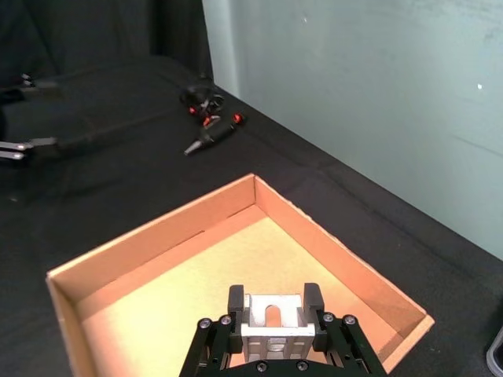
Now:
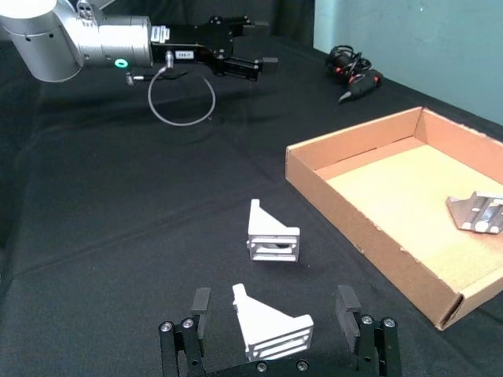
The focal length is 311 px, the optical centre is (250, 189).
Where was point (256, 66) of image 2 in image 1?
[19, 155]
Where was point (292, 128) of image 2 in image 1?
[116, 204]
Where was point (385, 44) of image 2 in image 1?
[280, 54]
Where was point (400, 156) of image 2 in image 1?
[229, 241]
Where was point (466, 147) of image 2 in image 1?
[299, 227]
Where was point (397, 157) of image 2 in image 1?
[225, 242]
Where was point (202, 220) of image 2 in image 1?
out of view
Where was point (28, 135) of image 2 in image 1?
out of view
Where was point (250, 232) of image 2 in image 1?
out of view
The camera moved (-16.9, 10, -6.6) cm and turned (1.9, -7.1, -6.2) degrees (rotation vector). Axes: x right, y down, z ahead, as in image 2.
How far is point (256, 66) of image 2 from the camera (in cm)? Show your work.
Match in image 1: (19, 155)
Lens distortion: small
Corrected for the turn = (19, 155) rotated by (-1.9, 7.1, 6.2) degrees = (79, 147)
Shift in x = 79 − 256 = -177 px
Pixels from centre = 79 − 250 = -171 px
Depth = (focal length × move right − pixels from centre × move ahead) ÷ shift = (311 × (-16.9) − (-171) × (-6.6)) ÷ (-177) = (-5255.9 − 1128.6) ÷ (-177) = -6384.5 ÷ (-177) = 36.1 cm
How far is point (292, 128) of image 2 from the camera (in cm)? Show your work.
Match in image 1: (116, 204)
Lens distortion: small
Corrected for the turn = (116, 204) rotated by (-1.9, 7.1, 6.2) degrees = (158, 202)
Shift in x = 158 − 292 = -134 px
Pixels from centre = 158 − 250 = -92 px
Depth = (focal length × move right − pixels from centre × move ahead) ÷ shift = (311 × (-16.9) − (-92) × (-6.6)) ÷ (-134) = (-5255.9 − 607.2) ÷ (-134) = -5863.1 ÷ (-134) = 43.8 cm
